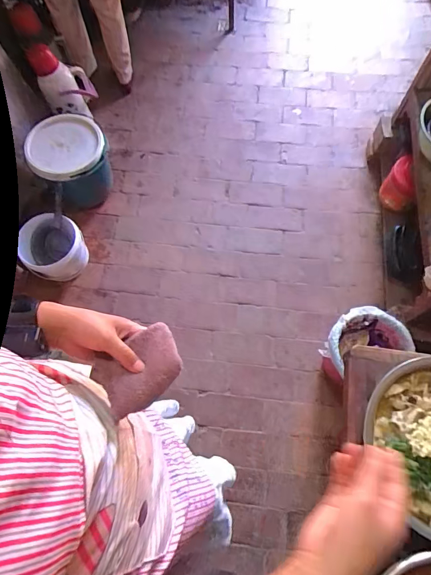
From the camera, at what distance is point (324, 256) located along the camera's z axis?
1616 millimetres

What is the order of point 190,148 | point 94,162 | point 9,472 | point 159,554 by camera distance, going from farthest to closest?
point 190,148, point 94,162, point 159,554, point 9,472

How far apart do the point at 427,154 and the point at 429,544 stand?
1.23 m

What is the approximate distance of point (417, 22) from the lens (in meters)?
2.18

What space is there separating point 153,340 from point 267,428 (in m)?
1.04

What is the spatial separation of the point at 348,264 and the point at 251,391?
68.1 cm

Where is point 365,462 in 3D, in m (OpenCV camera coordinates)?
(0.149, 0.174, 0.374)

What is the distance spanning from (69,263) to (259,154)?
3.344 ft

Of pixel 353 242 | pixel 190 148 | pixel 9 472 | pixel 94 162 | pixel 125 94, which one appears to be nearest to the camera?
pixel 9 472

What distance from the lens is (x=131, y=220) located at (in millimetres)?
1701

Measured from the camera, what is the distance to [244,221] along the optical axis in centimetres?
167.5

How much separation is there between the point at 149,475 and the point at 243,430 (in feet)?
3.03

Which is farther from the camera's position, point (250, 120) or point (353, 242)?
point (250, 120)

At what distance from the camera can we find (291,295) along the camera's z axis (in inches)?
61.07

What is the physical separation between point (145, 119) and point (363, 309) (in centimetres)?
148.0

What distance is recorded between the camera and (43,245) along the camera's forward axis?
5.297 ft

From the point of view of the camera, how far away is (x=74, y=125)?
152.7 cm

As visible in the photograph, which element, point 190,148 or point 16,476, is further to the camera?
point 190,148

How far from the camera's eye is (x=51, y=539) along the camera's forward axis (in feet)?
0.96

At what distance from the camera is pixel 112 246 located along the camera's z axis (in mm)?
1648

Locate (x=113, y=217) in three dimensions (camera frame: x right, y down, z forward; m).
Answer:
(-0.463, -0.318, 1.705)

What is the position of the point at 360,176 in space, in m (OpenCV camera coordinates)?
(0.669, -0.513, 1.745)

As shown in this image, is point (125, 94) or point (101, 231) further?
point (125, 94)
